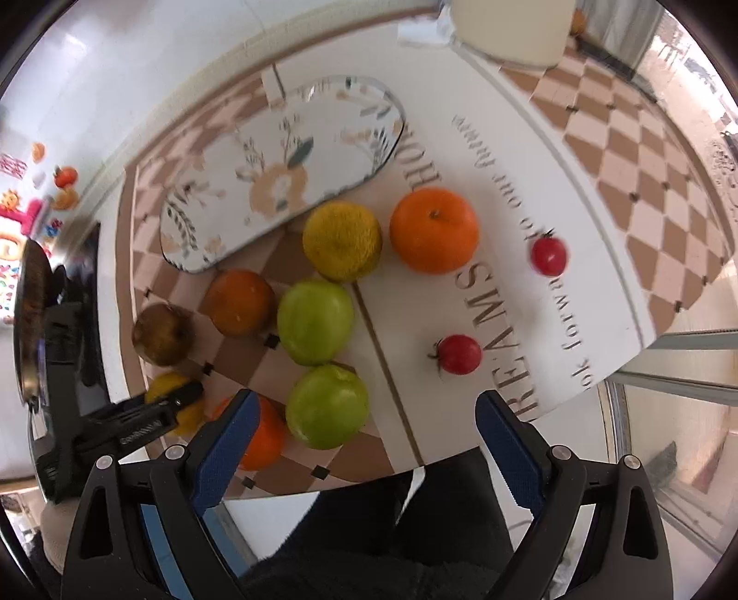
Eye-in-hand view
Operator: Could you estimate how far the spot at 599,231 is from the camera in m? Leave out the unit.
Robot: 0.166
Operator: What distance separates the spot at 150,164 from the camera in m? Leave out the unit.
Robot: 0.280
Operator: Need the farther of the spot at 544,454 and the spot at 184,104 from the camera.
Robot: spot at 184,104
